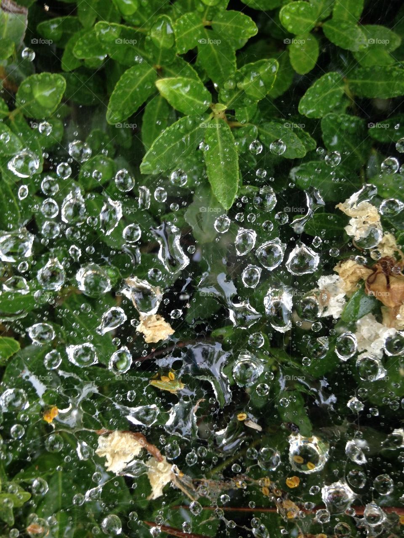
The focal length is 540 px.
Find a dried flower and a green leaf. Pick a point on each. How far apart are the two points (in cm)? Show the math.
Dried flower: at (118, 449), depth ≈ 13.9 cm
Green leaf: at (221, 162), depth ≈ 12.7 cm
Gap in the image plane ≈ 7.7 cm
Depth gap = 13.9 - 12.7 = 1.2 cm
Straight-line distance = √(gap in the image plane² + depth gap²) = √(7.7² + 1.2²) = 7.8 cm
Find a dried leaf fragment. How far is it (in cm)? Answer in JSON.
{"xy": [154, 328], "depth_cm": 13.6}
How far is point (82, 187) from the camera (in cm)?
13.5
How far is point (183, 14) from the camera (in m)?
0.126
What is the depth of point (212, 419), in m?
0.139
